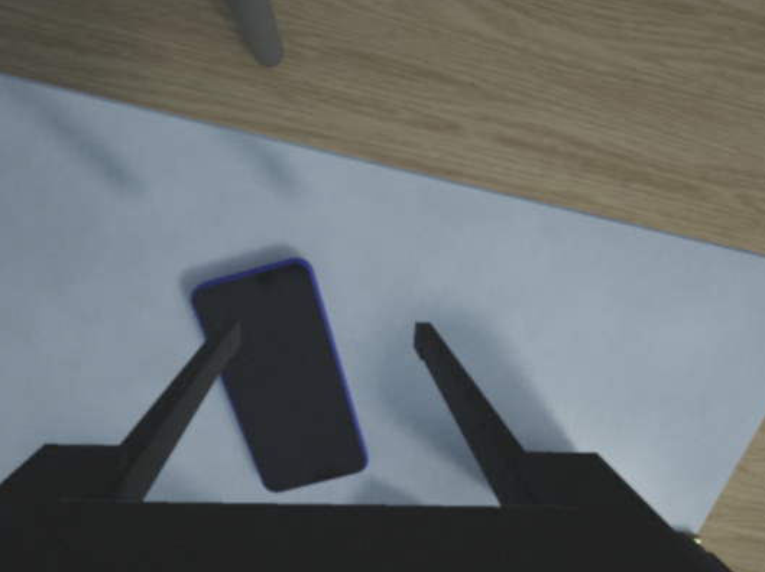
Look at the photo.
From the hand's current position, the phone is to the left.
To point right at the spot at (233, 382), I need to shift 2.3 inches to the left and 2.1 inches down.
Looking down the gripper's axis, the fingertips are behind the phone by 1.8 inches.
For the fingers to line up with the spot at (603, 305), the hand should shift 6.8 inches to the right.
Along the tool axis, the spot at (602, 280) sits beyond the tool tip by 2.3 inches.
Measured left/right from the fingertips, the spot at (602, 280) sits 6.7 inches to the right.
